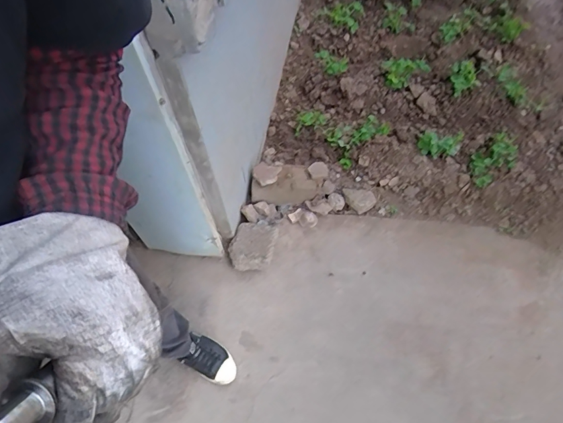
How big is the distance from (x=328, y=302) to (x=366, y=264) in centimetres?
21.5

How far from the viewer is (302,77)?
82.19 inches

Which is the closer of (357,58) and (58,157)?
(58,157)

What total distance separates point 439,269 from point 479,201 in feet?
1.449

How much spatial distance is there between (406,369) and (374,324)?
181mm

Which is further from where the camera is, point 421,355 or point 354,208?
point 354,208

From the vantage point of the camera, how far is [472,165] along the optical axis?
170.8cm

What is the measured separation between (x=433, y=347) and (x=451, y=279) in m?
0.286

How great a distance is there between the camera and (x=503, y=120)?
74.23 inches

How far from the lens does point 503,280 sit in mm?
1583

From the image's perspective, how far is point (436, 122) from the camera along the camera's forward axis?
72.77 inches

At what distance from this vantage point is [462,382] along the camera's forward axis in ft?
4.418

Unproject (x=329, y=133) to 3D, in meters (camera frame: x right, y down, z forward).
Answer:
(0.219, -0.354, 1.752)

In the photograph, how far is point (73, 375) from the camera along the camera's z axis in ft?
0.846

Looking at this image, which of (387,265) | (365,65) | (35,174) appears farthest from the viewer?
(365,65)

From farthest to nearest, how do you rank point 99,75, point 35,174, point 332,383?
1. point 332,383
2. point 99,75
3. point 35,174

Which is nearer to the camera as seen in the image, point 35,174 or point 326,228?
point 35,174

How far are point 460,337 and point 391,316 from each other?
259 mm

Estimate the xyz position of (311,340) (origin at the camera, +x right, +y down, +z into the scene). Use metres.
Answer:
(0.107, 0.452, 1.362)

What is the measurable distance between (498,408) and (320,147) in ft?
3.910

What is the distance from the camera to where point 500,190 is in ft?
5.572

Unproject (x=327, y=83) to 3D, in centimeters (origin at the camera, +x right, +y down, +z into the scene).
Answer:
(23.6, -64.7, 197.0)

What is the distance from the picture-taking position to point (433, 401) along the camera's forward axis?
131.5cm
